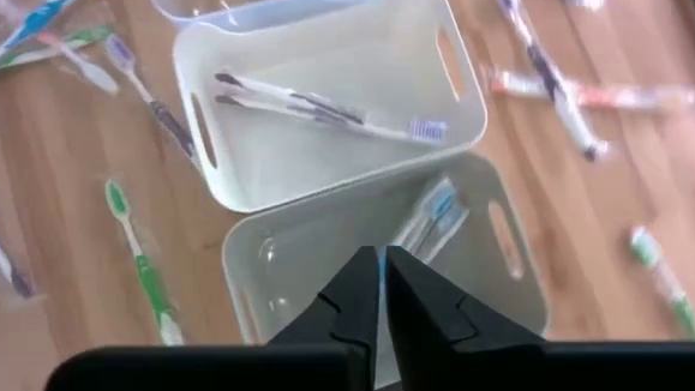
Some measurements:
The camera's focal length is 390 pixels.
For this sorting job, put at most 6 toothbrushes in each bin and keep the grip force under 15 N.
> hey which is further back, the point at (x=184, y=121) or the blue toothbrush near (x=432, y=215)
I'd go with the point at (x=184, y=121).
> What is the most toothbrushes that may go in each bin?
Each bin may hold at most 6 toothbrushes.
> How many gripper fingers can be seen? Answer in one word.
Two
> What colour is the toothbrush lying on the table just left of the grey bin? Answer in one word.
Green
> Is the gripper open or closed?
Closed or nearly closed
